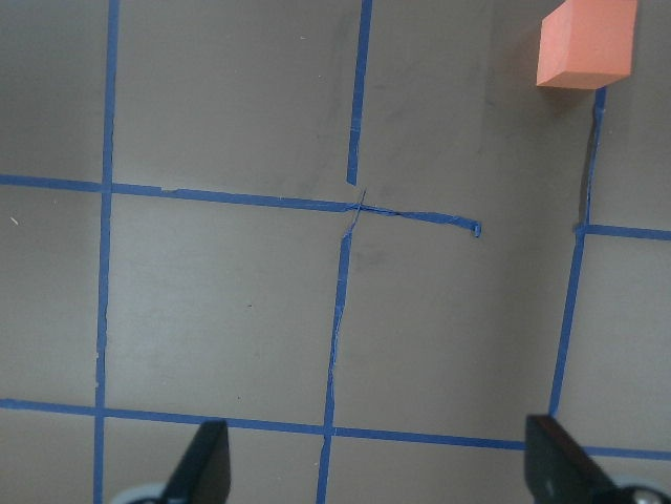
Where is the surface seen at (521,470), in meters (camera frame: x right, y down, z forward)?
(0.202, 0.237, 0.531)

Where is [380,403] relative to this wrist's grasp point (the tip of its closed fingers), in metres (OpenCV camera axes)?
(0.034, 0.102, 0.360)

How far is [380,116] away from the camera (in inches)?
18.90

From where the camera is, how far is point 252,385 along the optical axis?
0.517 meters

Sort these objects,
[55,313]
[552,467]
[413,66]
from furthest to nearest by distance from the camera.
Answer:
[55,313] → [413,66] → [552,467]

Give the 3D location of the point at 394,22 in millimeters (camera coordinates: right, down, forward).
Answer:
(56, -222, 468)

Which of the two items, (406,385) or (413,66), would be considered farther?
(406,385)

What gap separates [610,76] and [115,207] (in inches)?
18.92

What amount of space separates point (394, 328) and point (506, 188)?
18.2cm

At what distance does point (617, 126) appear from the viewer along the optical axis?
0.482 m

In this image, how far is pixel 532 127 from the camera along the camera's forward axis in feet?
1.582

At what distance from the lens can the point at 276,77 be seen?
1.558ft

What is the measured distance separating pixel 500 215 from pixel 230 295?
0.288 m

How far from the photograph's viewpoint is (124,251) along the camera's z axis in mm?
498

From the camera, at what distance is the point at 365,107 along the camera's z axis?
0.479 m

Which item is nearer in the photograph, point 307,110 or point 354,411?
point 307,110

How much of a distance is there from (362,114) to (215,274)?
0.718 ft

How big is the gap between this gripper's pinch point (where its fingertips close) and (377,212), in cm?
34.8

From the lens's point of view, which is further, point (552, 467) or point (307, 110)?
point (307, 110)

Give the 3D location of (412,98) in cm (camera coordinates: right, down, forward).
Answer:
(7.4, -15.3, 47.8)

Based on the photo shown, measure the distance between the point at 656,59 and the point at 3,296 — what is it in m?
0.702

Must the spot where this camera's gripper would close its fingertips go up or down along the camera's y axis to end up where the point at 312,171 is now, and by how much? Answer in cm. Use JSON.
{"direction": "up", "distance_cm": 14.0}

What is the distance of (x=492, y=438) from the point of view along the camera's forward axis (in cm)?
52.6

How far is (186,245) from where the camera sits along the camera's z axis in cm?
49.7

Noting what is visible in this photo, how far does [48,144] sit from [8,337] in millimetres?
207

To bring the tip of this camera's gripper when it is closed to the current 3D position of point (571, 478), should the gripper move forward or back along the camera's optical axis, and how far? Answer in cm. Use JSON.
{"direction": "back", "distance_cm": 4.4}

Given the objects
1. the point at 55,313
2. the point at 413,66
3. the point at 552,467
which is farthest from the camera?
the point at 55,313
